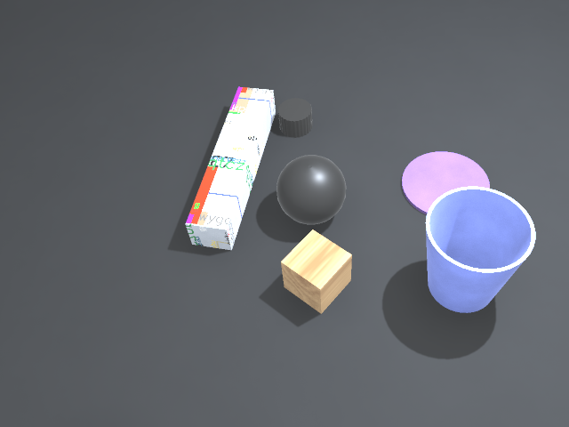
Input: 150 cm — is the box @ 232,170 closer than that to the camera? Answer in JSON.
Output: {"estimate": true}
Input: How far from the camera would you say the cup @ 475,242 is? Give it in cm. Round it. Answer in JSON.
Output: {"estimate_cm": 53}
Input: How long would a straight line from the cup @ 475,242 to the ball @ 311,189 be? Give it in cm. Round it. Answer in JSON.
Output: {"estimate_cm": 15}
